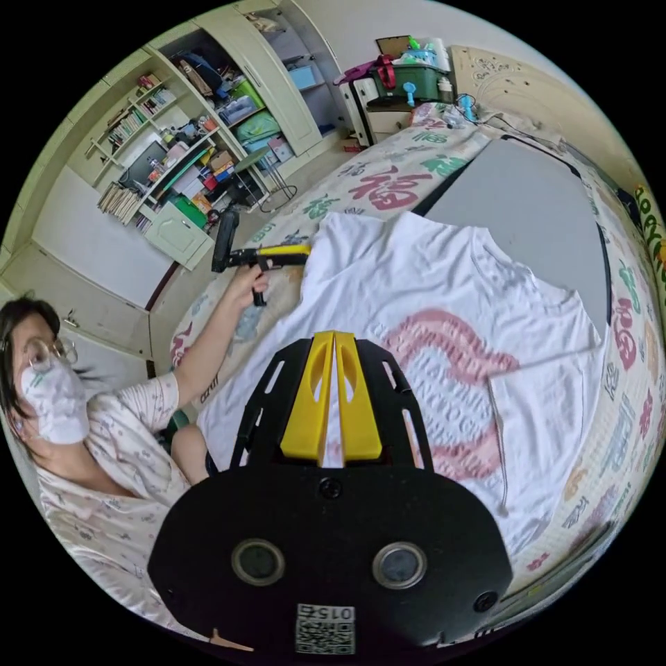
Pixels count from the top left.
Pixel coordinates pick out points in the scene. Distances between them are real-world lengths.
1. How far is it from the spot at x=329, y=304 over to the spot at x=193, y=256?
It comes to 235.4 centimetres.
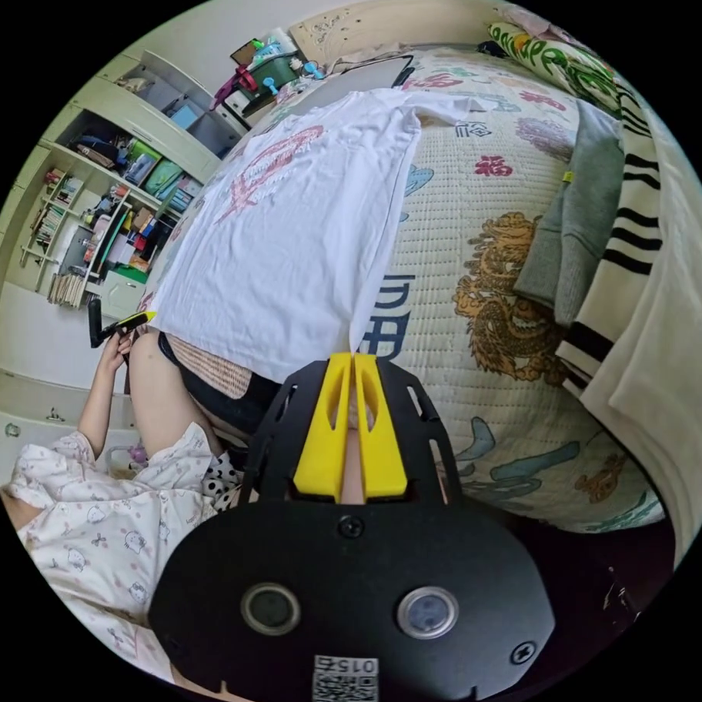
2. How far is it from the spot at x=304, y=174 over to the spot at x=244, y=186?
It comes to 23.8 centimetres.
